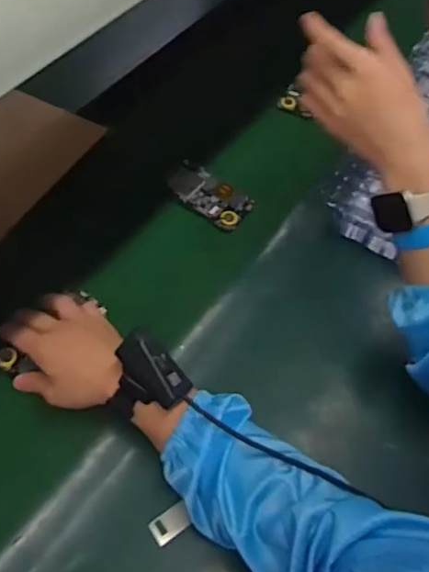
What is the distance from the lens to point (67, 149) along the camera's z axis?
0.80m

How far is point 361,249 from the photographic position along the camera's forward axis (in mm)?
739

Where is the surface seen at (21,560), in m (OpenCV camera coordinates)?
(-0.171, 0.243, 0.522)

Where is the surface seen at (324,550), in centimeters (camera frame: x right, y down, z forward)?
(8.1, 19.5, 44.0)

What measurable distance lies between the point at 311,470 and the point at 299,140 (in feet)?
1.45

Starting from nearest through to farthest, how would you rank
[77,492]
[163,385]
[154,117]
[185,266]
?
[163,385], [77,492], [185,266], [154,117]

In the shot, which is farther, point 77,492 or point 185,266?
point 185,266

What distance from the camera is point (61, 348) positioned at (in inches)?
22.29

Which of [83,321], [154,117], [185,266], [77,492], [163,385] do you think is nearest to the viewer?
[163,385]

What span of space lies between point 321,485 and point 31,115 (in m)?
0.58

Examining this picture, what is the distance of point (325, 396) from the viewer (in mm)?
648

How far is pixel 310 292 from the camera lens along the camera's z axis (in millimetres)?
684

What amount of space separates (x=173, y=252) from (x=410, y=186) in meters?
0.30

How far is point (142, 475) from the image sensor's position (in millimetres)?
553

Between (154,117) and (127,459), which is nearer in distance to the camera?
(127,459)

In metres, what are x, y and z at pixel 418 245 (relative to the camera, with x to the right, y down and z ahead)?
(0.184, -0.037, 0.529)

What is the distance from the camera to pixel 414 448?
0.61 meters

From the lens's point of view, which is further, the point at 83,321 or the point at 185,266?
the point at 185,266

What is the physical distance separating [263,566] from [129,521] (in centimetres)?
13.1

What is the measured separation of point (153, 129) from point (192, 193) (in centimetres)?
21.2

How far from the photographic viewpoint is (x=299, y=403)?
63.8cm

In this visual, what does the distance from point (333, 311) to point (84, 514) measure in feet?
1.14

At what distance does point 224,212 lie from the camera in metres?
0.74
